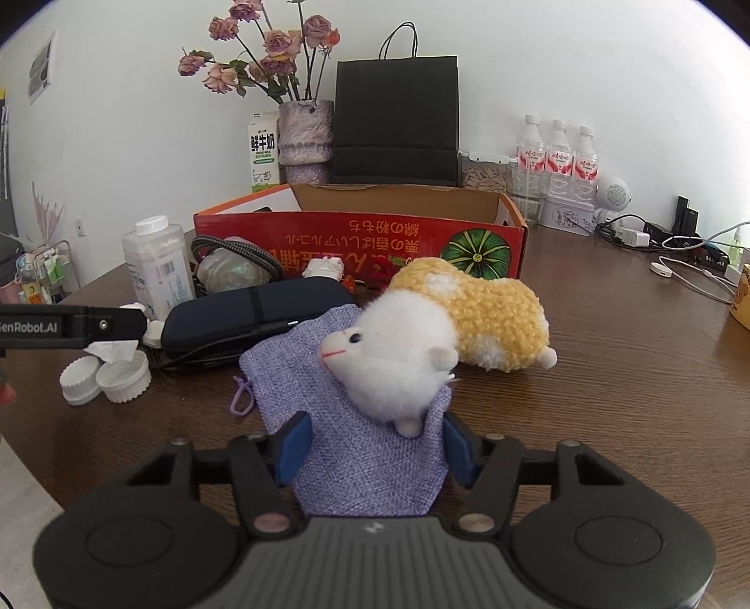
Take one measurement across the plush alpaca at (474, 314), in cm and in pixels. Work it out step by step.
Real size ≈ 5.0 cm
Endpoints: (462, 361), (485, 279)
Apparent size = √((485 − 462)² + (361 − 279)²) = 85 px
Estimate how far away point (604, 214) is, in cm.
60.4
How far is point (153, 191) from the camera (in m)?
0.943
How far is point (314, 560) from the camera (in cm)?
4.6
